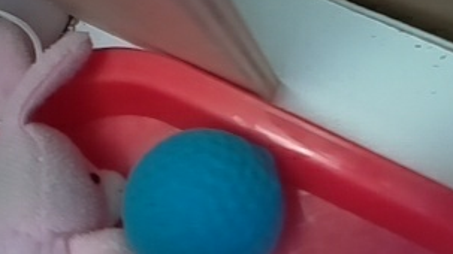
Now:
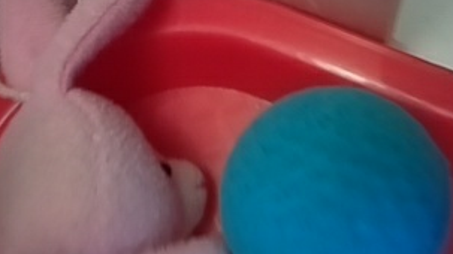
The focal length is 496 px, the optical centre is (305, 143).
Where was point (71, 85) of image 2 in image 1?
[26, 121]
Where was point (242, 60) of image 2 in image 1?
[158, 101]
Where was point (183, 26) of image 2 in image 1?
[112, 76]
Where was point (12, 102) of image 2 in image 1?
out of view
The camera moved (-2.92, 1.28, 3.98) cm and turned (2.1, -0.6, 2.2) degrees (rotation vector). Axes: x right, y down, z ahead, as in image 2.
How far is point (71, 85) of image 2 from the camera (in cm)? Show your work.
Match in image 1: (26, 121)
Lens distortion: too large to triangulate
Depth by eye ≈ 9.4 cm
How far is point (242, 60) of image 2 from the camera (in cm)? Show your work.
Match in image 1: (158, 101)
Lens distortion: small
Corrected for the turn = (158, 101) rotated by (-2.1, 0.6, -2.2) degrees = (163, 125)
Shift in x = 163 - 242 = -79 px
Pixels from centre = 163 - 305 = -142 px
Depth = (focal length * move right - pixels from centre * move ahead) / shift = (496 * (-2.92) - (-142) * 3.98) / (-79) = (-1448.32 - (-565.16)) / (-79) = -883.16 / (-79) = 11.2 cm
